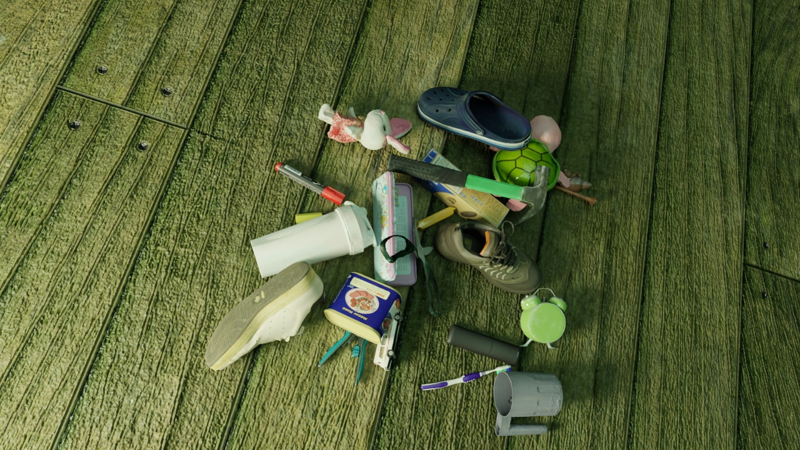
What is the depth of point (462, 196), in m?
1.152
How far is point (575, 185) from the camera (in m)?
1.238
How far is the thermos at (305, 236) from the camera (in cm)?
106.3
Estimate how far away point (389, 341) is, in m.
1.051
